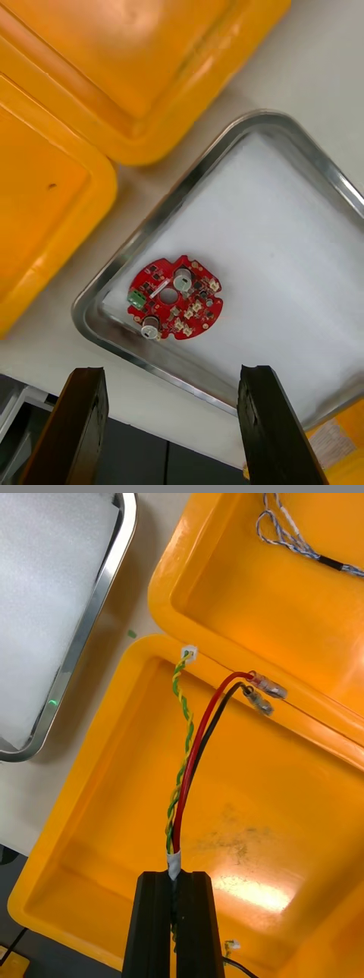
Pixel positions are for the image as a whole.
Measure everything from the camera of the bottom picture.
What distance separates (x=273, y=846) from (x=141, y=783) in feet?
0.506

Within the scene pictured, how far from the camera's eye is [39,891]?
0.972 feet

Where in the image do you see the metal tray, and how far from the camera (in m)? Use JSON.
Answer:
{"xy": [91, 614], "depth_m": 0.228}

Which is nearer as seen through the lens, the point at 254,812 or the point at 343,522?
the point at 343,522

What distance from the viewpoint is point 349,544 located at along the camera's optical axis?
0.227 meters

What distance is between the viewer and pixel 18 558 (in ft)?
0.799

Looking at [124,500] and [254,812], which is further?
[254,812]

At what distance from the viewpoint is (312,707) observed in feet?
0.673

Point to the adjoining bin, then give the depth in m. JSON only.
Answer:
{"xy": [250, 577], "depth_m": 0.239}

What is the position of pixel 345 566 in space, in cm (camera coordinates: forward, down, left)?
(22.8, -13.0, -13.2)

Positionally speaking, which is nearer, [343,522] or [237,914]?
[343,522]

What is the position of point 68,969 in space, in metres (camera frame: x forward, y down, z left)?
(1.584, 1.258, 0.572)

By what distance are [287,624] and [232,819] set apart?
19.2cm

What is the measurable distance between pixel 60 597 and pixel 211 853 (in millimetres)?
286

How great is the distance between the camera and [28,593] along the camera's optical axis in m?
0.250

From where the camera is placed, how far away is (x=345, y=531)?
8.84 inches

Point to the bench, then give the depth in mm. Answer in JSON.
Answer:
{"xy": [57, 777], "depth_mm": 314}

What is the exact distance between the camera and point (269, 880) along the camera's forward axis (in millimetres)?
326

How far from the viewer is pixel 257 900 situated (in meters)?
0.336

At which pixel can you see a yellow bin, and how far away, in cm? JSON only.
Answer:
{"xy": [303, 811], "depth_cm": 29.8}

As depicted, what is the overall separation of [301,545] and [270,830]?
0.258 metres
